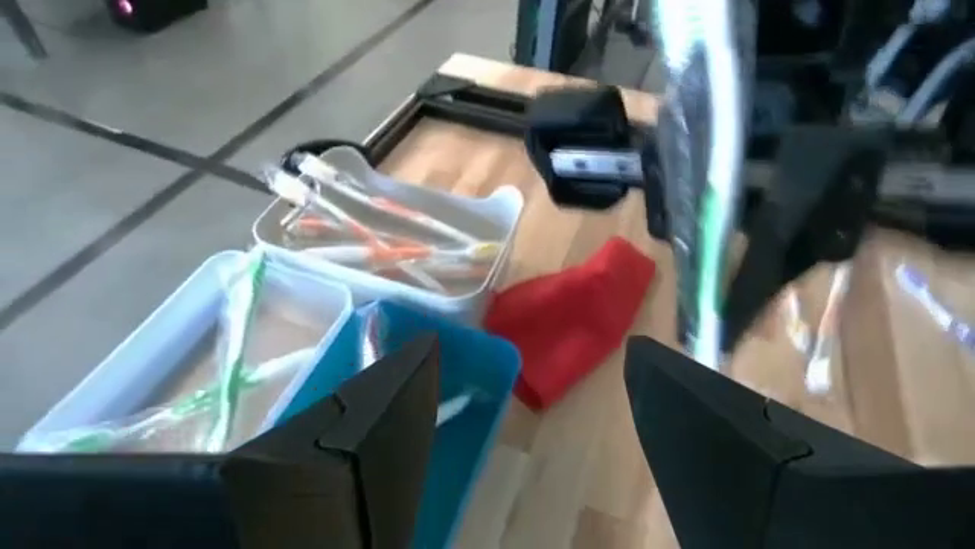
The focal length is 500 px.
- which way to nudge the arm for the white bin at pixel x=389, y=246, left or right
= left
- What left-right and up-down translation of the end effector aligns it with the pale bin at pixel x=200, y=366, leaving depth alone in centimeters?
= left: 23.4, down: 13.6
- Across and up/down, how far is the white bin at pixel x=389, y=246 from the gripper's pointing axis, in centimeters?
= left: 9.7, down: 6.2
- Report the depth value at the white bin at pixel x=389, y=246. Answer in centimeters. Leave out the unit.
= 41.9
